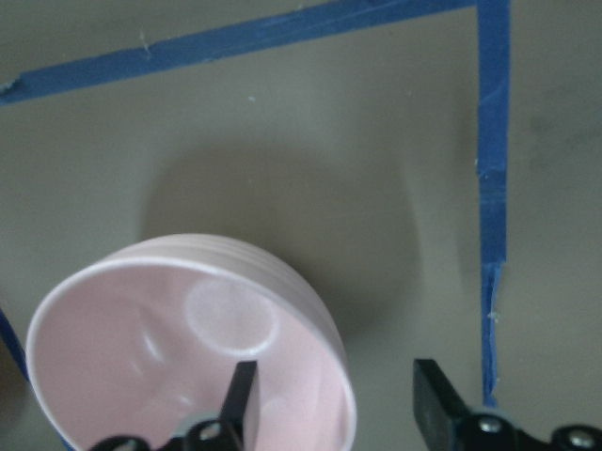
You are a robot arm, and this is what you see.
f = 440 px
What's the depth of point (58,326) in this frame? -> 15.9 cm from the camera.
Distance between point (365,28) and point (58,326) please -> ~15.1 cm
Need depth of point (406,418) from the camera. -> Maybe 21.9 cm.
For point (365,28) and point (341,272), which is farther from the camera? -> Point (341,272) is farther.
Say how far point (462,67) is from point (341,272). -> About 9.1 cm apart.
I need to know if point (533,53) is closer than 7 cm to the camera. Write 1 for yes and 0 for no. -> 0
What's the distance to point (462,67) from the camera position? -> It's roughly 14.7 cm from the lens.
